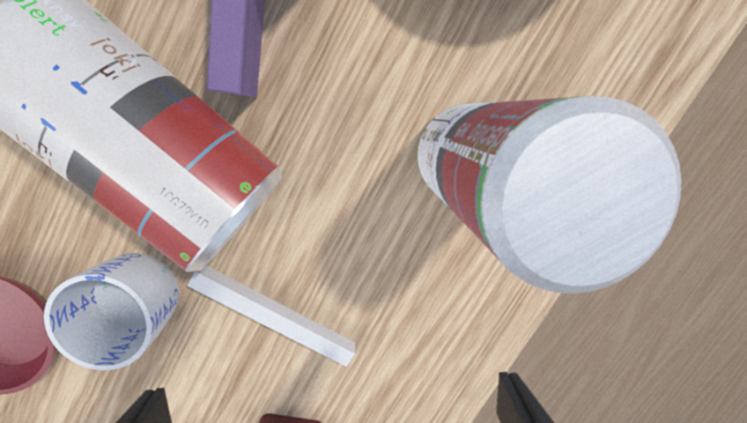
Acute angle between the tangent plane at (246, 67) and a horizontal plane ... 89°
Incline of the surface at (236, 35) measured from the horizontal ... 0°
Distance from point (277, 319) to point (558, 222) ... 179 mm
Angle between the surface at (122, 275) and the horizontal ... 89°
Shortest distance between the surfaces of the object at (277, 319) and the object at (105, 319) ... 10 mm
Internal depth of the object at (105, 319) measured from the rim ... 34 mm
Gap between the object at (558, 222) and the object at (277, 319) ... 104 mm
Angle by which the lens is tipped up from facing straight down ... 13°
